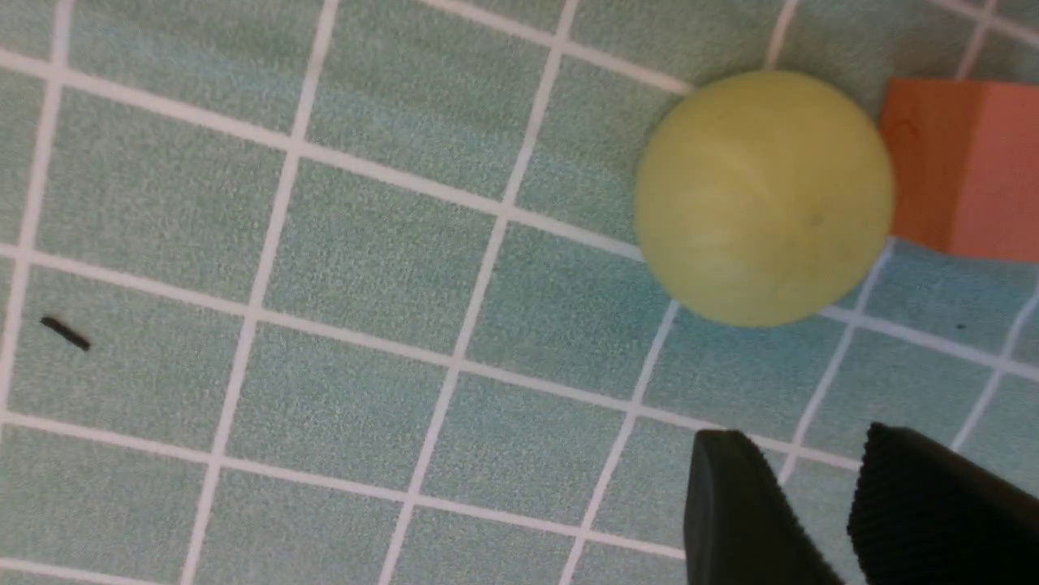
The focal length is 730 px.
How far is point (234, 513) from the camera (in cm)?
18.4
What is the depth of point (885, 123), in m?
0.181
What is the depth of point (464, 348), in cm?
18.2
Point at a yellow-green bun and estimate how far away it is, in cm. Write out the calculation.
Location: (766, 185)
Endpoints: (635, 199), (893, 199)
Apparent size = 893 − 635 = 258 px
Physical size ≈ 5.4 cm
Distance from the camera = focal length × physical size ÷ apparent size = 730 × 5.4 ÷ 258 = 15.3 cm
